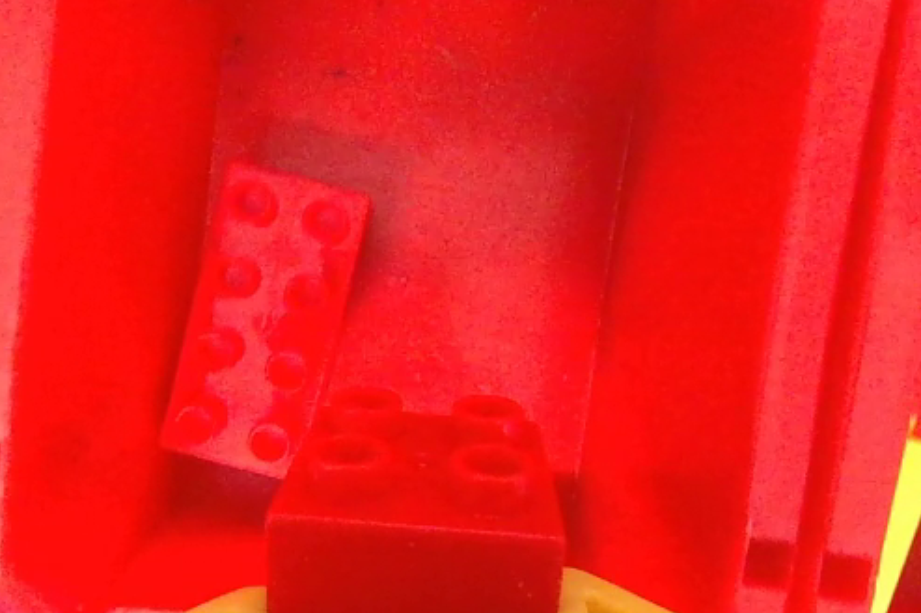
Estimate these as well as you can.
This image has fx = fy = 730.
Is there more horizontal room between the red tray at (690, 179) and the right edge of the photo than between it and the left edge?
No.

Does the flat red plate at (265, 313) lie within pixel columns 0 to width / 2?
Yes.

